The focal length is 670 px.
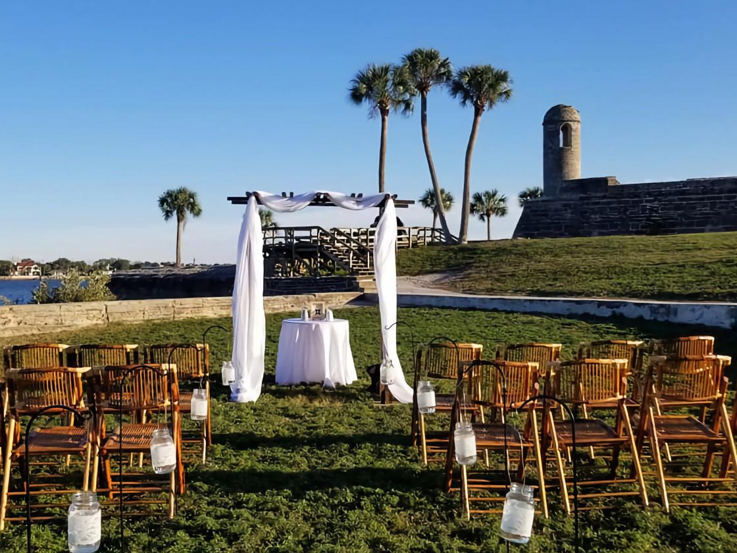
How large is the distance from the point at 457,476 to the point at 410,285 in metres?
18.6

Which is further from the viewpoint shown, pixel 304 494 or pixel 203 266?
pixel 203 266

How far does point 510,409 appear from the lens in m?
4.74

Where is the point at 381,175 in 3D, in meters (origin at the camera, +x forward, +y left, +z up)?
(36.35, -0.73, 5.49)

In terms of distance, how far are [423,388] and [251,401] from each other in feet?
11.4

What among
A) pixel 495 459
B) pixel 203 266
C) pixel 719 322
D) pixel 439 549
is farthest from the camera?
pixel 203 266

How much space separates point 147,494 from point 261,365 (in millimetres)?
3367

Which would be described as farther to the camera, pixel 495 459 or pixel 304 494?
pixel 495 459

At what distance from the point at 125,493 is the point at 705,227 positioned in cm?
2971

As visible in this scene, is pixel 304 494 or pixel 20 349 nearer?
pixel 304 494

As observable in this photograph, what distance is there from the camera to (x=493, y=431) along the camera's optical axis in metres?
4.82

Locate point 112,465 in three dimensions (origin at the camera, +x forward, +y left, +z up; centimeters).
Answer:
(543, 210, -155)

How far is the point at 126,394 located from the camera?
498 cm

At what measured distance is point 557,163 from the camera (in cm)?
3818

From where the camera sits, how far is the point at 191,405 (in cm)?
514

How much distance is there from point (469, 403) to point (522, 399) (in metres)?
0.38

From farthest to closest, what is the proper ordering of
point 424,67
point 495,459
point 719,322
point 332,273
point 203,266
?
point 203,266
point 424,67
point 332,273
point 719,322
point 495,459

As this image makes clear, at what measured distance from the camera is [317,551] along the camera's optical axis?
3880 mm

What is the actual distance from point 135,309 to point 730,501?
1298 centimetres

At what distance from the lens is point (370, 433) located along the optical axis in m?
6.49

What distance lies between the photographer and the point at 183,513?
438cm

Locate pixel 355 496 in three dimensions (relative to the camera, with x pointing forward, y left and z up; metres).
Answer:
(4.77, 0.10, -1.57)

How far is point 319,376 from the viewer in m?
8.63
